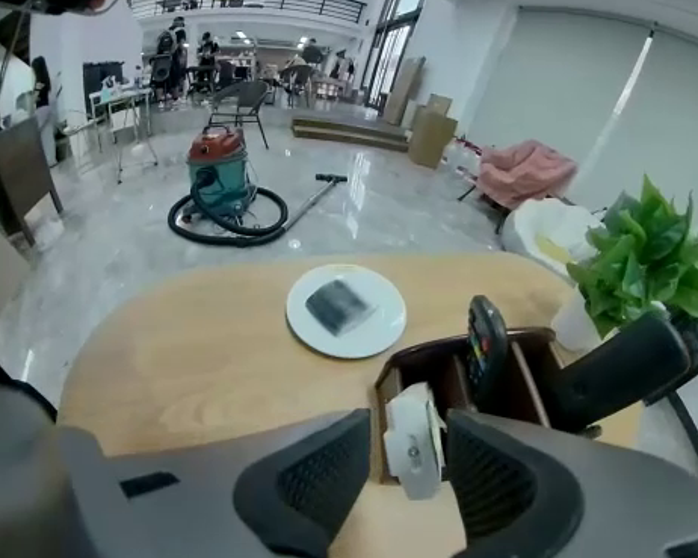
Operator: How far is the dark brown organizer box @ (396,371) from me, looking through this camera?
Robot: That's 18.2 centimeters.
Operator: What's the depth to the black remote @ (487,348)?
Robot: 10.9 centimeters, roughly.
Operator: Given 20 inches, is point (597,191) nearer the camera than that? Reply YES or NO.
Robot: NO
